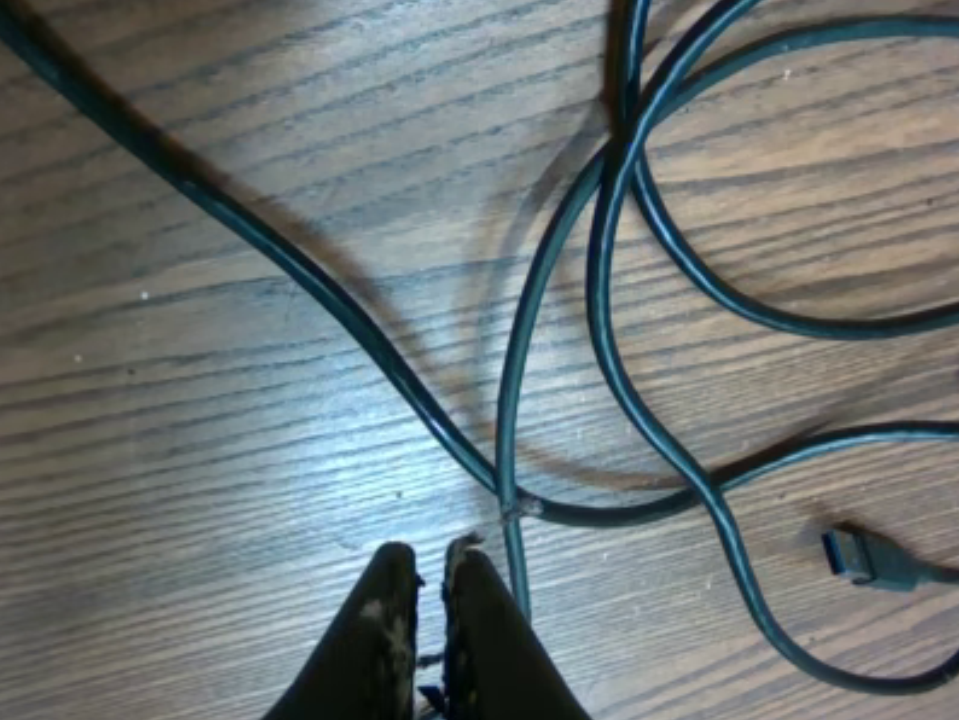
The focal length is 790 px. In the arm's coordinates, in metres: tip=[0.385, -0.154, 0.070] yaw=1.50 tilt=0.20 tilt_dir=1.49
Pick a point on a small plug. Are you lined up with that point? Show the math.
Small plug: at (870, 561)
Going straight down, the gripper lands at: (366, 315)
Offset right in the picture ≈ 0.141 m
Offset up in the picture ≈ -0.090 m
Picture right, in the arm's axes = (cos(yaw), sin(yaw)) = (cos(1.50), sin(1.50)) = (0.071, 0.997)
Picture up, in the arm's axes = (-sin(yaw), cos(yaw)) = (-0.997, 0.071)
Move = offset right × picture right + offset up × picture up = 0.141 × (0.071, 0.997) + (-0.090) × (-0.997, 0.071) = (0.100, 0.134) m
Target = tip + move = (0.385, -0.154) + (0.100, 0.134) = (0.485, -0.020) m
Distance to move = √(0.100² + 0.134²) = 0.167 m
Lined up (within 0.02 m)? 0.167 ≥ 0.02, so no
